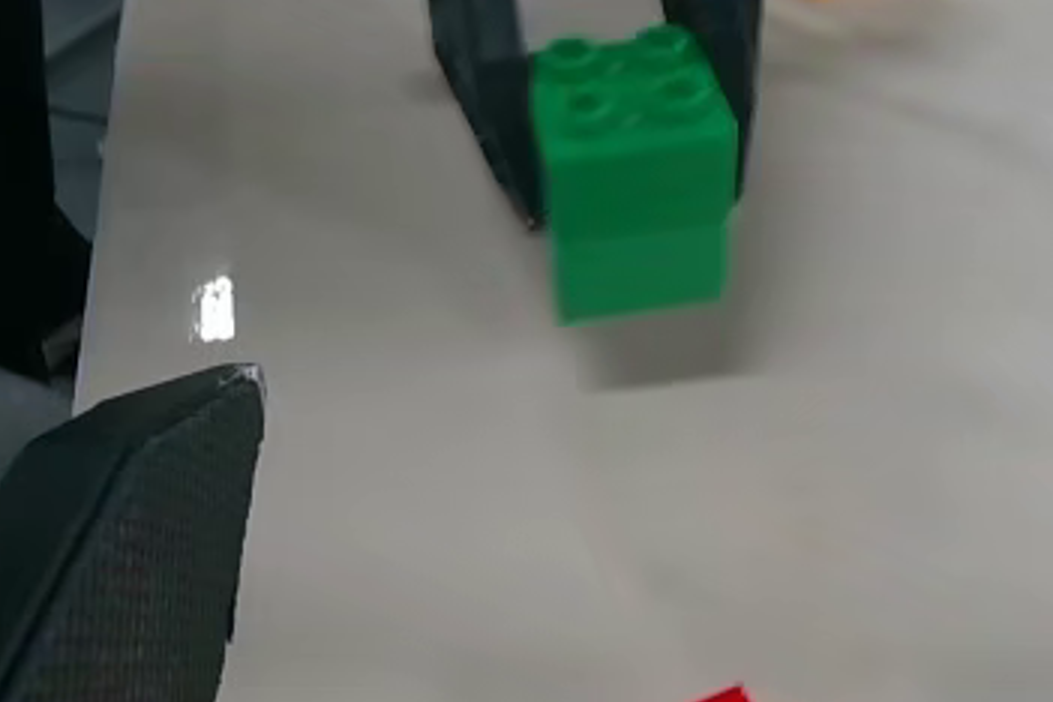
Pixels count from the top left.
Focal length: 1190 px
Tell me if the green cube at pixel (631,115) would slide into a 50 millimetres opening without touching the sides. Yes.
